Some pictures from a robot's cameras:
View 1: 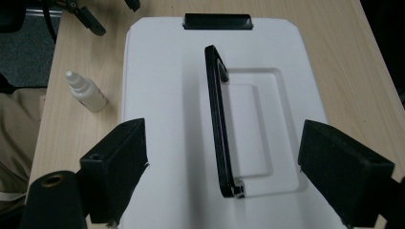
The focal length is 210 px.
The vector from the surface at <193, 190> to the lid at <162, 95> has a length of 80 millimetres.
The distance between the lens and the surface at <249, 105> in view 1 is 183 millimetres.
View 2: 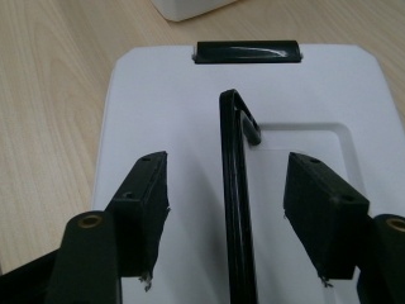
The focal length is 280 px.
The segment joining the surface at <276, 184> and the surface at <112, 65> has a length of 150 millimetres.
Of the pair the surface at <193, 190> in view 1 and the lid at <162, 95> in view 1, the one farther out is the lid at <162, 95> in view 1.
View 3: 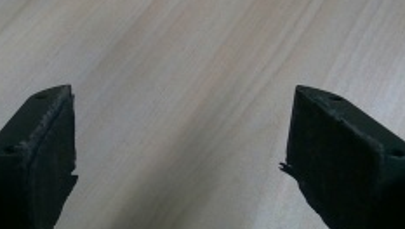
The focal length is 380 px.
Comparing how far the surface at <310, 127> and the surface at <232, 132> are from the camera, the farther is the surface at <232, 132>.
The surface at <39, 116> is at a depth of 78 millimetres.
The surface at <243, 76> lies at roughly 171 millimetres from the camera.
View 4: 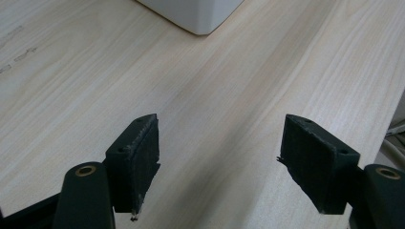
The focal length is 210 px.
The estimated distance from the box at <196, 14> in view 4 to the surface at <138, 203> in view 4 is 136 millimetres.
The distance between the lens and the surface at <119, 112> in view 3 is 156 millimetres.
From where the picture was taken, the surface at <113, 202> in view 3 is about 146 millimetres away.
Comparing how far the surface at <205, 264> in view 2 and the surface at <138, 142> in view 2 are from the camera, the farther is the surface at <138, 142> in view 2.
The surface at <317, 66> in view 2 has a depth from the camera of 175 millimetres.
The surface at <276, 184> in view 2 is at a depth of 149 millimetres.
